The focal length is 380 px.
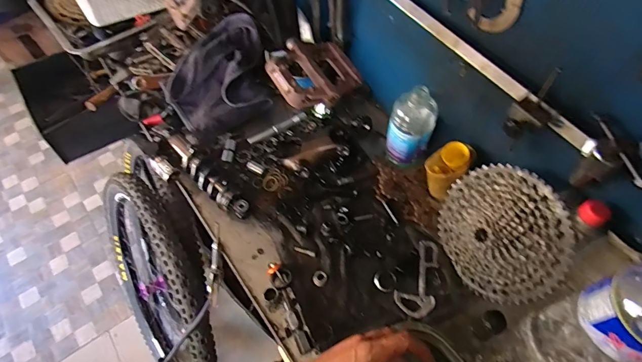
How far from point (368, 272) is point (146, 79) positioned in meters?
0.588

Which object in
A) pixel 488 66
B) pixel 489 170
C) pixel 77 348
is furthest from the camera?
pixel 77 348

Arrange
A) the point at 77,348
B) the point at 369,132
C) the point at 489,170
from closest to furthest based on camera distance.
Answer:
1. the point at 489,170
2. the point at 369,132
3. the point at 77,348

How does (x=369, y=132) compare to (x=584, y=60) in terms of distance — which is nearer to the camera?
(x=584, y=60)

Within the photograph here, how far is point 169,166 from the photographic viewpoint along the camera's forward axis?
0.689 meters

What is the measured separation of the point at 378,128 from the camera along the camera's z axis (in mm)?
791

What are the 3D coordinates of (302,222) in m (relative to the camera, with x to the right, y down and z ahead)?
(-0.033, 0.073, 0.666)

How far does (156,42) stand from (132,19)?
0.102 meters

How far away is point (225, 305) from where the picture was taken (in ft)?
4.419

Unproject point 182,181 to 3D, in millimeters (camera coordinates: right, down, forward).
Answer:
(-252, 1, 696)

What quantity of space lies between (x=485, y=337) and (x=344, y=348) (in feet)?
0.872

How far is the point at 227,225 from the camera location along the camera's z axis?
0.690 metres

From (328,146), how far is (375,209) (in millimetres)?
140

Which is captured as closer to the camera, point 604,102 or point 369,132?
point 604,102

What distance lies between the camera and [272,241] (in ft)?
2.110

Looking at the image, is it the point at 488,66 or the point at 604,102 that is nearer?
the point at 604,102

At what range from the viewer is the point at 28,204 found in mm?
1645

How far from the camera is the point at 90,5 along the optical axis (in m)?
0.754

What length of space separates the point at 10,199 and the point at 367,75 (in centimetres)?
170.1

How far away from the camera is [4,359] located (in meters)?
1.341

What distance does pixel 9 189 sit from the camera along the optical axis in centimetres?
168.2

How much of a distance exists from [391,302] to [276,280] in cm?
18.3

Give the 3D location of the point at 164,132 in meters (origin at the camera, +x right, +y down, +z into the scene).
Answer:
(-0.287, -0.090, 0.703)
